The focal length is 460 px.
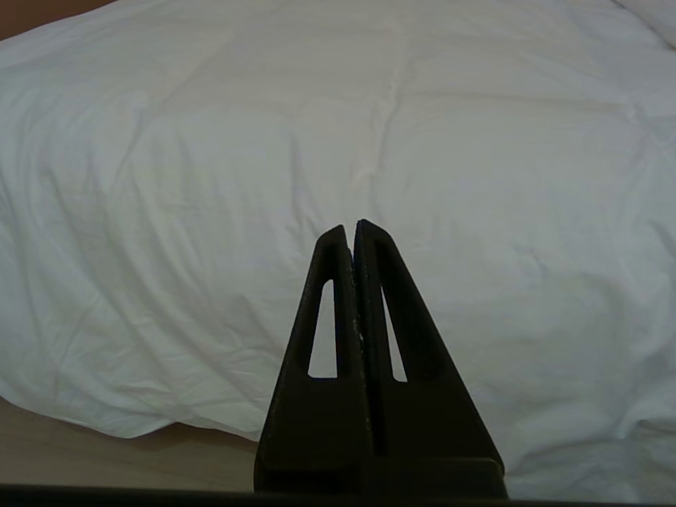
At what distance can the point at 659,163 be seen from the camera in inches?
19.50

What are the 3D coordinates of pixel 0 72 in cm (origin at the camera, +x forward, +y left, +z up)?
(64.0, 49.0, 26.4)

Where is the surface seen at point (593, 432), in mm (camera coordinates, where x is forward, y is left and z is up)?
(470, -256, -179)

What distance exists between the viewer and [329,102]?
582 millimetres

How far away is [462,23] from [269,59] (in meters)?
0.420

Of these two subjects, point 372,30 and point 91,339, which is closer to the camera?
point 91,339

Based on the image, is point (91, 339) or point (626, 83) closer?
point (91, 339)

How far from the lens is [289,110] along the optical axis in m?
0.559

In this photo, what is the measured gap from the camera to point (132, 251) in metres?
0.505

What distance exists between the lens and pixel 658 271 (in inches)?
17.24

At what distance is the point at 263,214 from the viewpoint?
48.5cm

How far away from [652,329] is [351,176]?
319 millimetres

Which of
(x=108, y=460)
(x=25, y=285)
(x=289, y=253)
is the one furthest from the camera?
(x=108, y=460)

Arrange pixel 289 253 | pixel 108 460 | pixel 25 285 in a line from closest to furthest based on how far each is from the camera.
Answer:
pixel 289 253 < pixel 25 285 < pixel 108 460

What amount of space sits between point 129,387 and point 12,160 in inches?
12.28

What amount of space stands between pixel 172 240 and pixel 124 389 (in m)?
0.227

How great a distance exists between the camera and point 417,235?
0.469 metres

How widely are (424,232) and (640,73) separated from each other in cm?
49.5

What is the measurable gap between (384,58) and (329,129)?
263 mm

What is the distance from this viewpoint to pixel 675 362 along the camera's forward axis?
0.439 m

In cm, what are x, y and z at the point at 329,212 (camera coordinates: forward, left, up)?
(47.6, 0.9, 4.3)

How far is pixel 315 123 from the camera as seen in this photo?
0.542m

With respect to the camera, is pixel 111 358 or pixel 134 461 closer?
pixel 111 358
